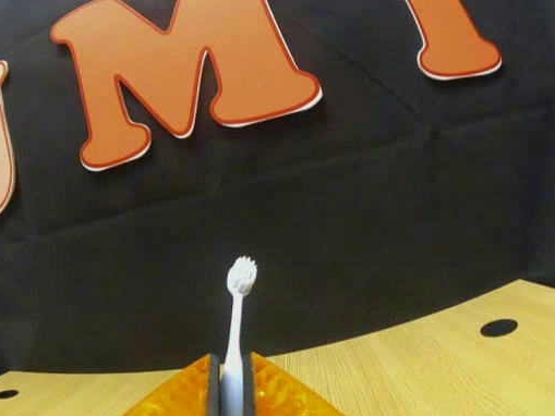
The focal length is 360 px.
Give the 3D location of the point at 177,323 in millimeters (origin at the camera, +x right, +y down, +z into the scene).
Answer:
(-161, 220, 533)

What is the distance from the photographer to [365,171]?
19.62 inches

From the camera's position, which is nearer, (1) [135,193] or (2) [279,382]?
(2) [279,382]

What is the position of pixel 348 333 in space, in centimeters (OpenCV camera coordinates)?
(12.4, 23.4, 53.9)

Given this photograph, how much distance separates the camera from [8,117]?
463 millimetres

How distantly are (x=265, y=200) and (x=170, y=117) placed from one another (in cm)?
19.7

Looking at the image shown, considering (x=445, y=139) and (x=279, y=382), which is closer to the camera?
(x=279, y=382)

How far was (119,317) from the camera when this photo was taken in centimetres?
53.1

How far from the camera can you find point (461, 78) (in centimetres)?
46.9

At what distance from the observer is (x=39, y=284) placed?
52.1 centimetres

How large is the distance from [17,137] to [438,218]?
71.9 centimetres

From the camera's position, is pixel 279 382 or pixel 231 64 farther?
pixel 231 64

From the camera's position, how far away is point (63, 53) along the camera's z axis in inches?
17.50

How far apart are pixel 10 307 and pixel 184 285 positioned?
40.1 cm

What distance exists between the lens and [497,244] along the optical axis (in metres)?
0.516

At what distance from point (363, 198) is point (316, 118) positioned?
0.148 metres

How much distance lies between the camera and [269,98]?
0.473 metres

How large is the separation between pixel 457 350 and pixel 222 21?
61.9cm

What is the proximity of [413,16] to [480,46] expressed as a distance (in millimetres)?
129

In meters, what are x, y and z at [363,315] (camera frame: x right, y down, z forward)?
(0.145, 0.196, 0.534)

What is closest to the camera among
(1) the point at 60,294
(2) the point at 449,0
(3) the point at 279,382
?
(3) the point at 279,382

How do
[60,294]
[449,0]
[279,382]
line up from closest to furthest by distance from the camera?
[279,382] → [449,0] → [60,294]

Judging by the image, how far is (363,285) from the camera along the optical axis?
1.729ft
